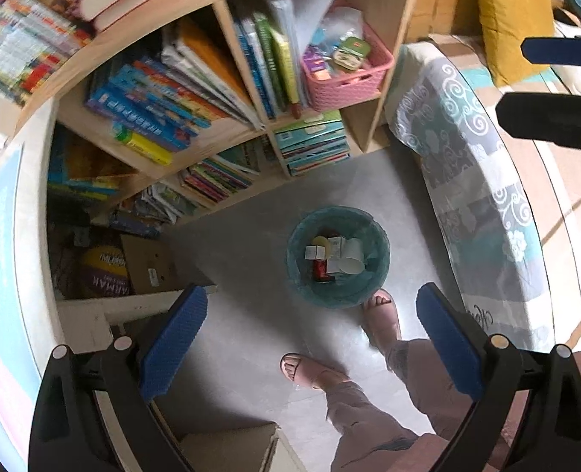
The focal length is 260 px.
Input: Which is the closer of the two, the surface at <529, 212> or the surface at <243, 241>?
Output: the surface at <529, 212>
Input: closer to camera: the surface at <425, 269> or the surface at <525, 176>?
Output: the surface at <525, 176>
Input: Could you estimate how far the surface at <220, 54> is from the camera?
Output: ~400mm
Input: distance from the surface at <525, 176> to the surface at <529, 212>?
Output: ~78mm
